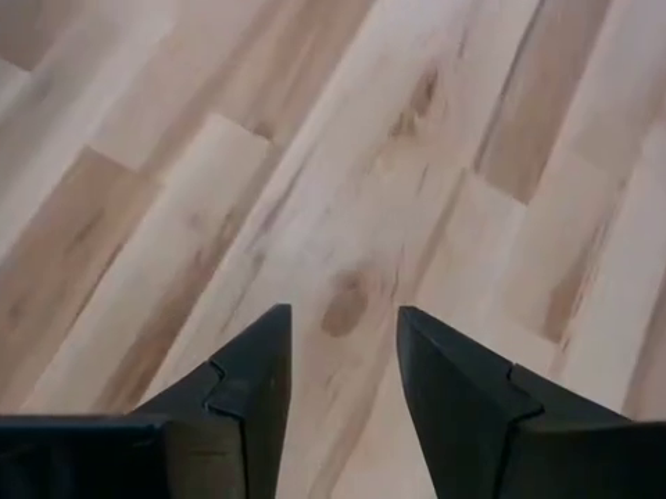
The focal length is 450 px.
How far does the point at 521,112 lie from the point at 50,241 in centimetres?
26.5

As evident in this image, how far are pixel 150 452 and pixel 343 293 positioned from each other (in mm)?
196

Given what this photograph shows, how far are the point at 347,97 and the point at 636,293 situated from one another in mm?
197

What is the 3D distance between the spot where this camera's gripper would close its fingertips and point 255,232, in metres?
0.13

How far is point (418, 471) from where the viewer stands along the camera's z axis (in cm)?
21.8

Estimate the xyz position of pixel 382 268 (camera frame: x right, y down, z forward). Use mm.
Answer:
(25, 10, 235)

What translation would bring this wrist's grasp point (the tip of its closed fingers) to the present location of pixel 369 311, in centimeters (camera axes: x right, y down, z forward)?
(1.5, 1.1, 11.9)

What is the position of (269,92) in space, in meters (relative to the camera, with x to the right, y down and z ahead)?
(-0.034, -0.085, 0.241)

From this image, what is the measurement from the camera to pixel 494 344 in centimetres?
23.9

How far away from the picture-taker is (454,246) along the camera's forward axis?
0.25 metres

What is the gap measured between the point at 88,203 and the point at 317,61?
143mm

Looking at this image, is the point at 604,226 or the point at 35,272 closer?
the point at 35,272

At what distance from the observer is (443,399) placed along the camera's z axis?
7.9cm

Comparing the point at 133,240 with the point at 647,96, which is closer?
the point at 133,240

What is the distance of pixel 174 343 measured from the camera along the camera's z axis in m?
0.21

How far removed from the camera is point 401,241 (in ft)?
0.79

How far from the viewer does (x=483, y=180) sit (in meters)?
0.26

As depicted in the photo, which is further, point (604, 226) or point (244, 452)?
point (604, 226)

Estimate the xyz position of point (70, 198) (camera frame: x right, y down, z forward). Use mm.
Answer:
(-127, -25, 209)

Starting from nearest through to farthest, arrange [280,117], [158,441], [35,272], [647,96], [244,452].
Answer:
[158,441]
[244,452]
[35,272]
[280,117]
[647,96]

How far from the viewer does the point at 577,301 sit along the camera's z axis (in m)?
0.25

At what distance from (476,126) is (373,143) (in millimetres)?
63

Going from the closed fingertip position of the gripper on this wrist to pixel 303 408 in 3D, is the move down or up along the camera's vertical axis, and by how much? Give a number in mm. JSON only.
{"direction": "down", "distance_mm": 56}

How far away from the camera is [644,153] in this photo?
0.932 ft

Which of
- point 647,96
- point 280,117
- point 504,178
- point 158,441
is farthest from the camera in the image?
point 647,96

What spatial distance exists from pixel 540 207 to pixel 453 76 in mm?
90

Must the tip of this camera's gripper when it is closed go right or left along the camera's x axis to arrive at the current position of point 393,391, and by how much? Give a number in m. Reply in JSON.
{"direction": "right", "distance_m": 0.026}
